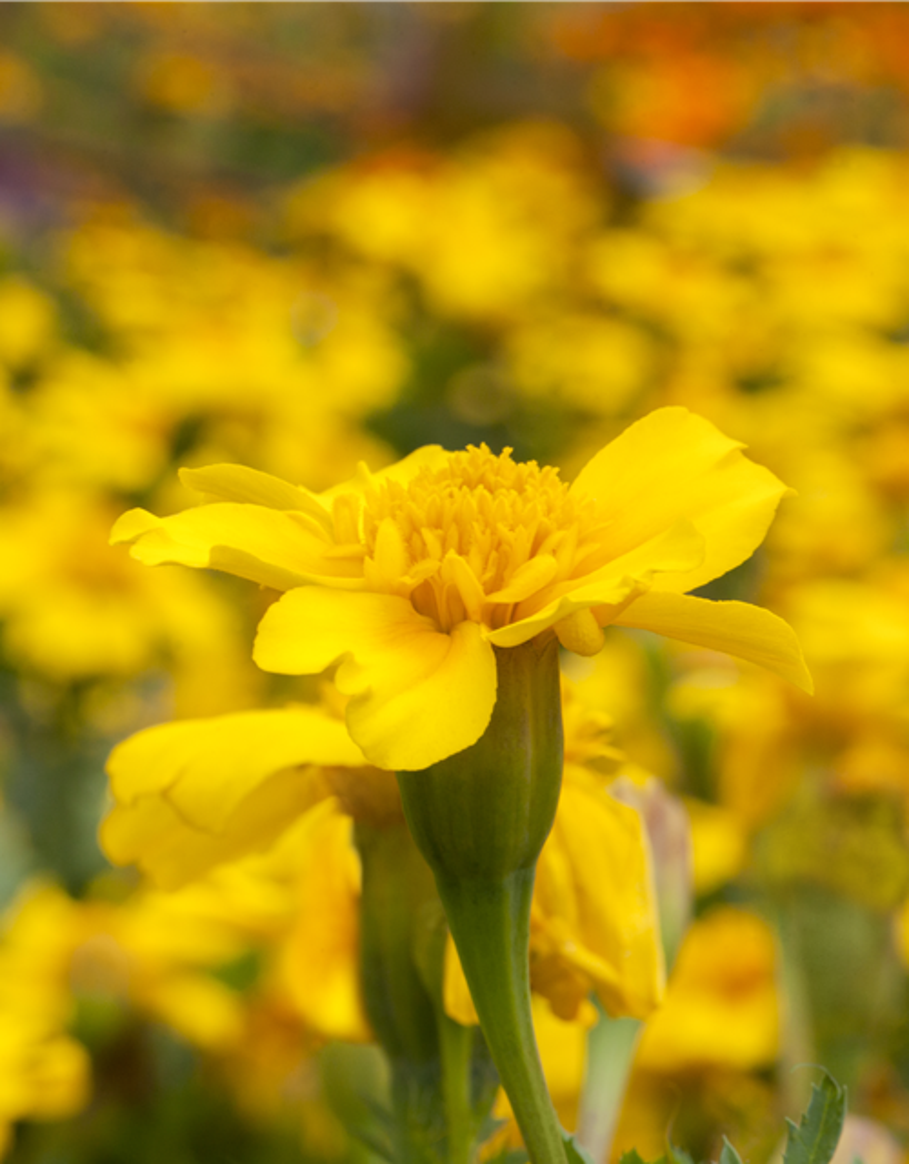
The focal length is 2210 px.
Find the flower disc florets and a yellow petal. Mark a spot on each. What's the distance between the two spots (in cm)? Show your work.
Flower disc florets: at (477, 537), depth ~ 14.4 cm
Yellow petal: at (224, 759), depth ~ 15.3 cm
Gap across the image ~ 2.3 cm
Depth gap = 15.3 - 14.4 = 0.9 cm
Straight-line distance = sqrt(gap across the image**2 + depth gap**2) = sqrt(2.3**2 + 0.9**2) = 2.5 cm
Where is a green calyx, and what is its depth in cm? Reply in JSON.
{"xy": [495, 777], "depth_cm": 13.9}
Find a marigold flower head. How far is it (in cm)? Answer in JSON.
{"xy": [484, 571], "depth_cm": 14.4}
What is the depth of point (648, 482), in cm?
15.0
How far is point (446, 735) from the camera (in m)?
0.130
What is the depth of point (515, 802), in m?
0.139
